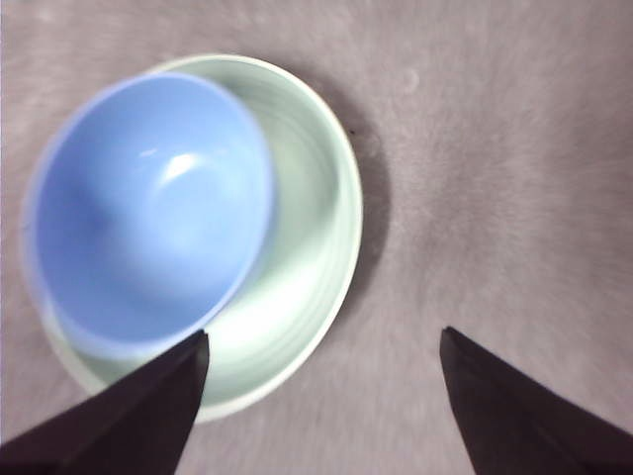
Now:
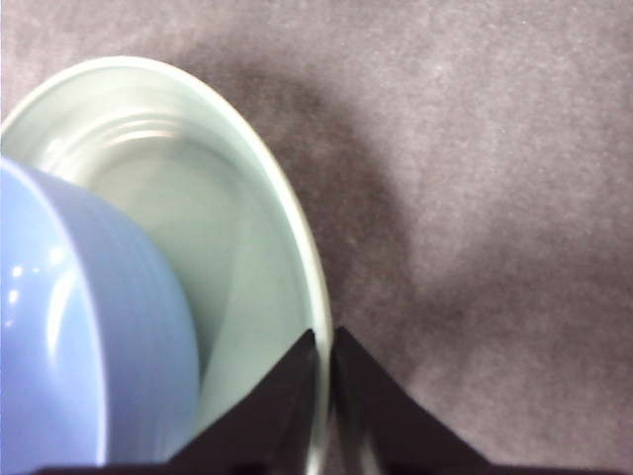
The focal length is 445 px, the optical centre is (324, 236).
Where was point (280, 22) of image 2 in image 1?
[98, 45]
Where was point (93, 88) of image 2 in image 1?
out of view
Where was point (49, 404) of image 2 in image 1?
out of view
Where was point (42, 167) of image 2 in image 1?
out of view
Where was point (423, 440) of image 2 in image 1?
on the gripper
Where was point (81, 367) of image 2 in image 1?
out of view
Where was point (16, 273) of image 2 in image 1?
out of view
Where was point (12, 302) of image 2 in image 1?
out of view
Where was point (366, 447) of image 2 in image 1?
on the gripper
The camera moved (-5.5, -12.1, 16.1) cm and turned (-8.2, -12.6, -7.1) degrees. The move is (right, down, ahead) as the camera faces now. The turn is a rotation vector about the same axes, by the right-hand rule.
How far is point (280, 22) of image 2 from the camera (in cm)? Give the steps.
In image 1: (98, 45)
Lens distortion: small
Corrected for the turn = (98, 45) rotated by (8.2, 12.6, 7.1) degrees = (226, -38)
Parallax in y = -38 - 22 = -60 px
Pixels from centre = -38 - 236 = -274 px
Depth = (focal length · move down - pixels from centre · move ahead) / parallax = (445 · (-12.1) - (-274) · 16.1) / (-60) = (-5384.5 - (-4411.4)) / (-60) = -973.1 / (-60) = 16.2 cm
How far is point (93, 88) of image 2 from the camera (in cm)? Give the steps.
In image 1: out of view, so can't triangulate
Depth ≈ 16.5 cm
